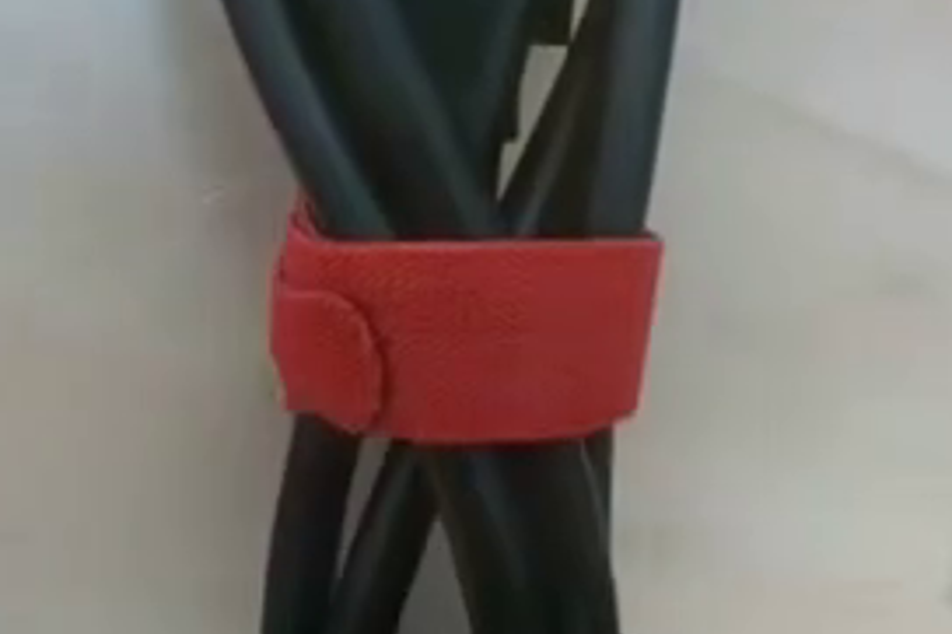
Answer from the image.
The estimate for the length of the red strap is 1 inch.
